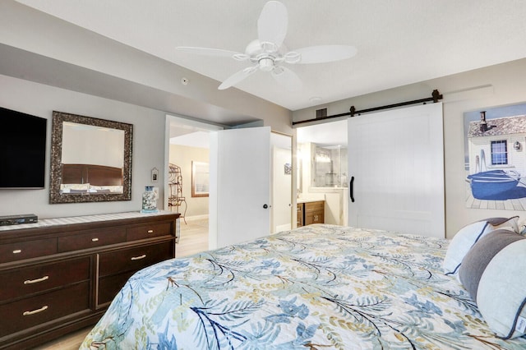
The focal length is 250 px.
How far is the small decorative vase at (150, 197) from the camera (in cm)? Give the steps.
Endpoints: (150, 185), (149, 212)
Actual size ≈ 30.2 cm
Apparent size = √((150 - 149)² + (212 - 185)²) = 27 px
Distance from the camera = focal length · actual size / apparent size = 250 · 30.2 / 27 = 279.6 cm
